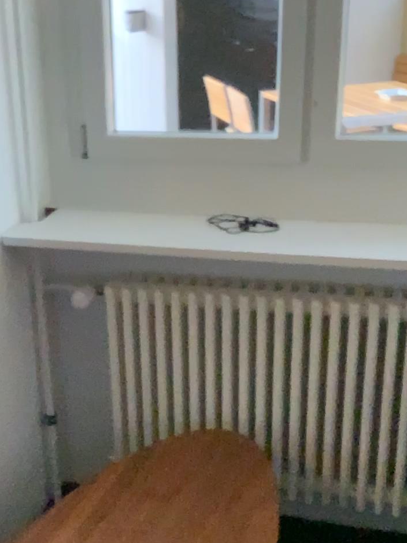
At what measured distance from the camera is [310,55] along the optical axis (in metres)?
2.38

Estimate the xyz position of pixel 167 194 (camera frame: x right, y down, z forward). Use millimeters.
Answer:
(-101, -215, 2630)

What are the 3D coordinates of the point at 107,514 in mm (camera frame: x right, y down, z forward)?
(-214, 545, 2037)

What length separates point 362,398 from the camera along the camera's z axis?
97.0 inches

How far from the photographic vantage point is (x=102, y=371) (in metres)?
2.66

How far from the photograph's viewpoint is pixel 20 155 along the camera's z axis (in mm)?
2462

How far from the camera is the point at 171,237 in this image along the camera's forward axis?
2.34 meters

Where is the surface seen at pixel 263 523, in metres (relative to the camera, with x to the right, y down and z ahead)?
(0.13, 0.55, 2.01)

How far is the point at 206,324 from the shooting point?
97.5 inches

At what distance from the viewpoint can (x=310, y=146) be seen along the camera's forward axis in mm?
2479

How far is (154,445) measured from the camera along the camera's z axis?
96.0 inches

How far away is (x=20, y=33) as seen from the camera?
2402 mm
